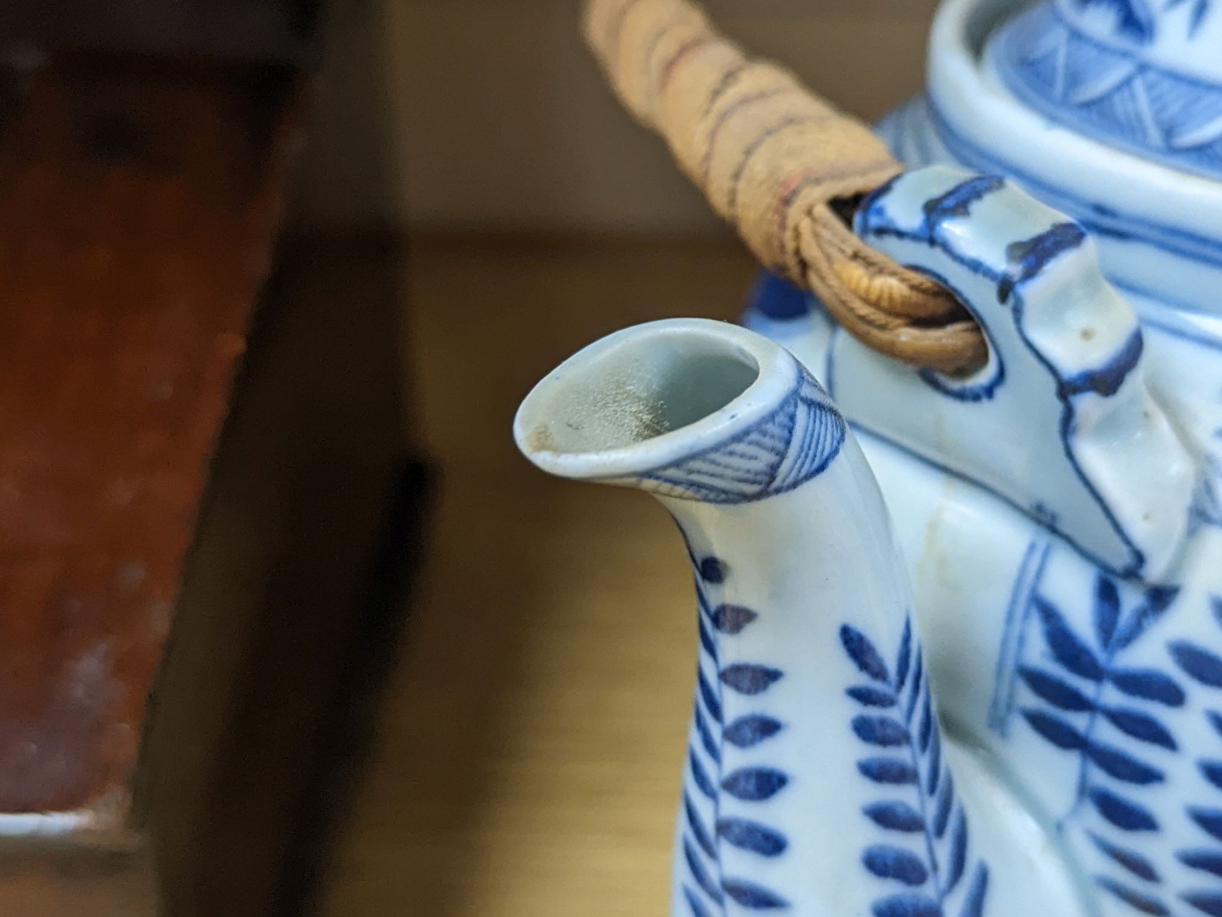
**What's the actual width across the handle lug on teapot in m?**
0.027 m

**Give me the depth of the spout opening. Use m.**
0.248 m

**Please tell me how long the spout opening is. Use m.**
0.028 m

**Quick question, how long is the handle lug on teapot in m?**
0.050 m

